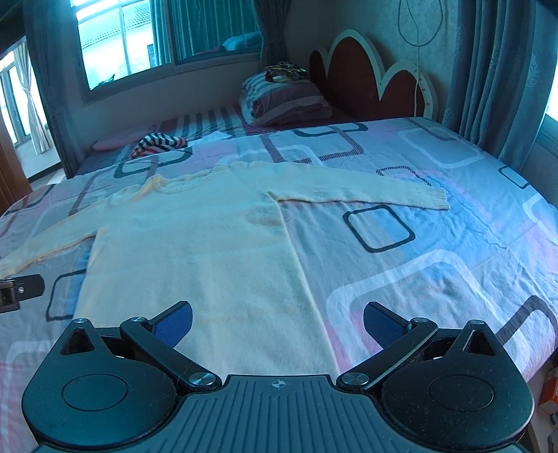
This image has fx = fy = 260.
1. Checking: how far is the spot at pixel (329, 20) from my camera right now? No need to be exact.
1.47m.
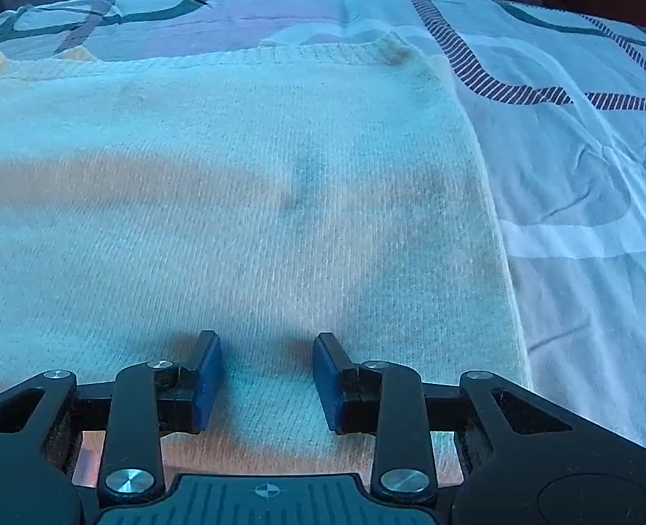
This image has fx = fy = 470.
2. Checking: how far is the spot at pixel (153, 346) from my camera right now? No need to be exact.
0.16m.
